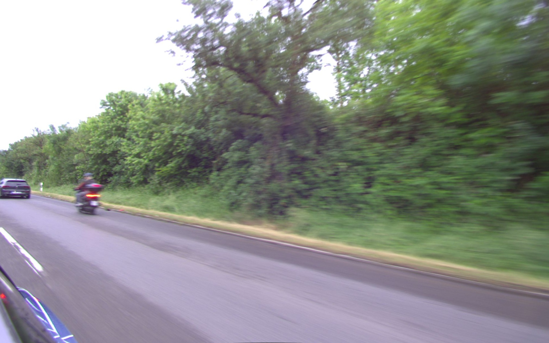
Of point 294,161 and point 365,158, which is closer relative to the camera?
point 365,158

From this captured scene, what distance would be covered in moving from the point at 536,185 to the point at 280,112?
7.60 meters

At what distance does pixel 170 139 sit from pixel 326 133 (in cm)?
965

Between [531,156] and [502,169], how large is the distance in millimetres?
662

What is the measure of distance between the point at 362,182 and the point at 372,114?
363cm

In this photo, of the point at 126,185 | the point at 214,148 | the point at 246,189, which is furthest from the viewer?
the point at 126,185

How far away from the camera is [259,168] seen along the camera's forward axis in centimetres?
1158

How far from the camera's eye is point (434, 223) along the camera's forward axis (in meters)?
8.03

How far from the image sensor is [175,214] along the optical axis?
1297cm

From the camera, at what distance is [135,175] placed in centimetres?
2411

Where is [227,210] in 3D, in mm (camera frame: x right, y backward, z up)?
(-1938, -12852, -1745)

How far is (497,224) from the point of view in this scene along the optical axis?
275 inches

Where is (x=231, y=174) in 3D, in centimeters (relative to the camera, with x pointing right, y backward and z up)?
(-199, -1479, -21)

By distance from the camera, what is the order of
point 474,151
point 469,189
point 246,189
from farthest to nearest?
point 246,189 → point 474,151 → point 469,189

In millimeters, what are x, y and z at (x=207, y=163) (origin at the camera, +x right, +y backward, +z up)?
(-3878, -17504, 440)

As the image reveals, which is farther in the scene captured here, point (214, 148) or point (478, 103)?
point (214, 148)

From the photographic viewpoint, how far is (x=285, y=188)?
420 inches

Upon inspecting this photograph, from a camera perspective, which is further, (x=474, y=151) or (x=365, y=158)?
(x=365, y=158)

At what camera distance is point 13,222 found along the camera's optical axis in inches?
377

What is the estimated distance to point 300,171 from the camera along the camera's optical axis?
10920mm

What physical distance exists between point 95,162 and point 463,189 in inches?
1053

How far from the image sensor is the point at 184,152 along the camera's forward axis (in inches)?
673

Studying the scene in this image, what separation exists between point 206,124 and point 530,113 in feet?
48.6
